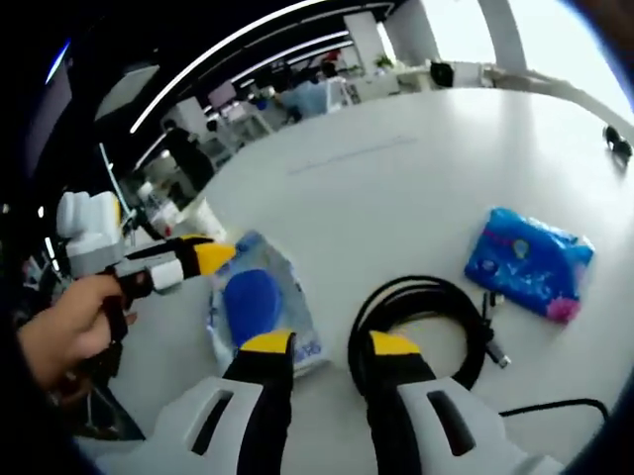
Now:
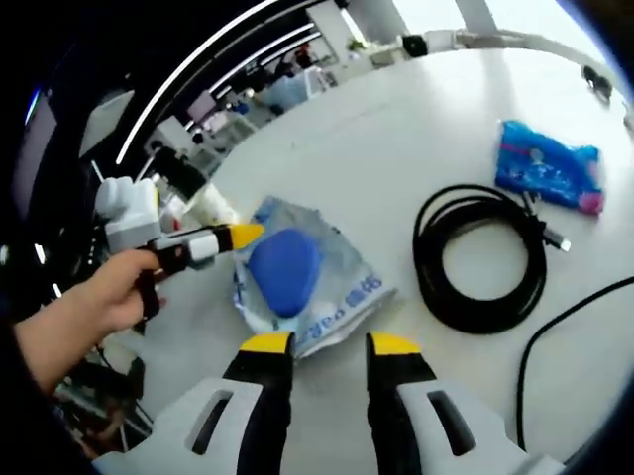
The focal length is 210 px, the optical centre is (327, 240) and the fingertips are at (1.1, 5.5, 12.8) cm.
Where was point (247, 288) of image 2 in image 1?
[219, 313]
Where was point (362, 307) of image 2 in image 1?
[300, 366]
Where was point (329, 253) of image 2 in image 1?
[287, 308]
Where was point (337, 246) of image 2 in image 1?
[295, 304]
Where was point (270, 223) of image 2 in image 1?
[248, 258]
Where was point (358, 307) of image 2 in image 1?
[297, 364]
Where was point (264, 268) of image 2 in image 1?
[234, 301]
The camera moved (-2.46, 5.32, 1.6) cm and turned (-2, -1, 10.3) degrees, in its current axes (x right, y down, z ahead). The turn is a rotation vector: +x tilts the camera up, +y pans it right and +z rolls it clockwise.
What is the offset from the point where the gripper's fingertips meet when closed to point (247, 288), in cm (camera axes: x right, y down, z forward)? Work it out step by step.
In image 1: (219, 313)
Lens distortion: too large to triangulate
Depth by eye ≈ 21.2 cm
Right of the camera ≈ -8.7 cm
Down from the camera ≈ 5.2 cm
From the fingertips = (right, down, depth) - fingertips = (-8.7, 5.2, 21.2) - (1.1, 5.5, 12.8) = (-9.8, -0.3, 8.4) cm
Between the fingers? no
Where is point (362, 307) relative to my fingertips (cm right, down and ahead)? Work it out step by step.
In image 1: (300, 366)
Lens distortion: too large to triangulate
Depth by eye ≈ 13.1 cm
Right of the camera ≈ 2.3 cm
Down from the camera ≈ 4.4 cm
From the fingertips = (right, down, depth) - fingertips = (2.3, 4.4, 13.1) - (1.1, 5.5, 12.8) = (1.2, -1.1, 0.3) cm
Between the fingers? maybe
